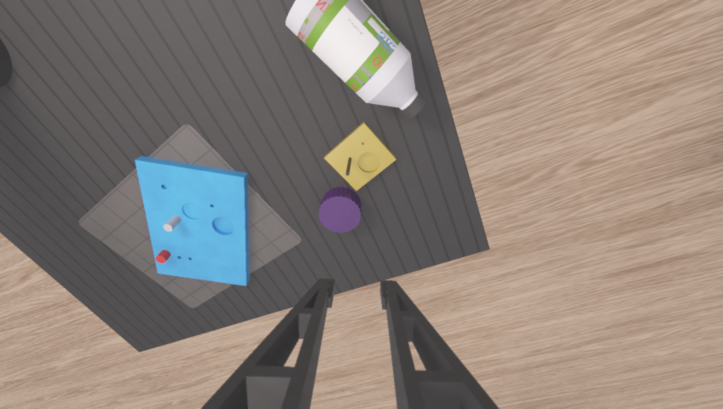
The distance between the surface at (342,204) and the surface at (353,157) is 6.6 centimetres.
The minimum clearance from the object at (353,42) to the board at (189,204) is 19.2 centimetres.
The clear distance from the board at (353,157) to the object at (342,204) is 0.6 centimetres.
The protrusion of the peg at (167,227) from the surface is 2.5 centimetres.
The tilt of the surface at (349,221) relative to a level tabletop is 0°.
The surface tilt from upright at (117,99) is 90°.
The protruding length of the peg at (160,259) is 1.5 centimetres.
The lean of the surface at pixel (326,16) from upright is 88°.
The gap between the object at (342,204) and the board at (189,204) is 10.8 centimetres.
